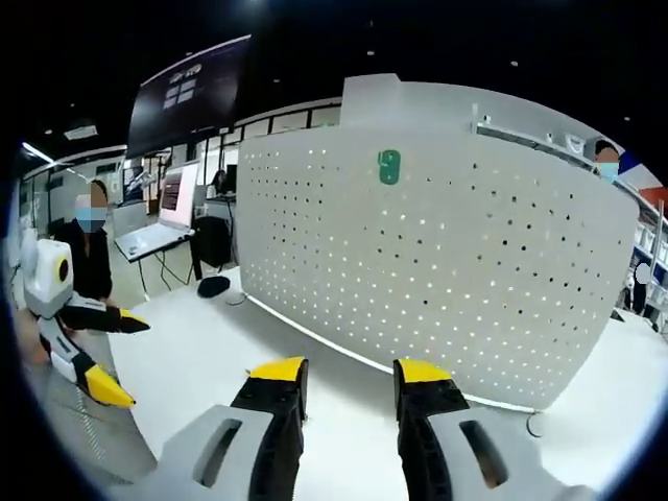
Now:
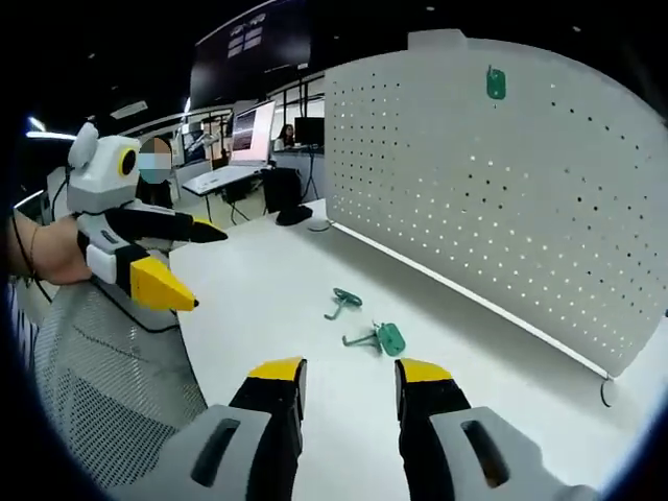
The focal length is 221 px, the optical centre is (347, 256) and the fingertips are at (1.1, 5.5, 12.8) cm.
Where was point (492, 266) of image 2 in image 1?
[407, 334]
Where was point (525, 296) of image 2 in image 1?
[445, 357]
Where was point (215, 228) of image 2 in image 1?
[139, 320]
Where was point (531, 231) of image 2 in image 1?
[443, 302]
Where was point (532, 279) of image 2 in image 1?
[451, 341]
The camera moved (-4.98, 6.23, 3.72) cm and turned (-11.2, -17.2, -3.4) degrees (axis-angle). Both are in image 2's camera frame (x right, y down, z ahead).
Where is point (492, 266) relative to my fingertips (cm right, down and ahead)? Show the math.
Match in image 1: (407, 334)
Lens distortion: too large to triangulate
Depth ≈ 26.8 cm
Right of the camera ≈ 20.7 cm
Down from the camera ≈ 1.4 cm
From the fingertips = (right, down, depth) − fingertips = (20.7, 1.4, 26.8) − (1.1, 5.5, 12.8) = (19.6, -4.1, 14.0) cm
Between the fingers? no
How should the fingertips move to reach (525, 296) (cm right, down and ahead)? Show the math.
Match in image 1: (445, 357)
Lens distortion: too large to triangulate
Depth ≈ 23.4 cm
Right of the camera ≈ 25.2 cm
Down from the camera ≈ 5.7 cm
From the fingertips = (right, down, depth) − fingertips = (25.2, 5.7, 23.4) − (1.1, 5.5, 12.8) = (24.1, 0.2, 10.6) cm
Between the fingers? no
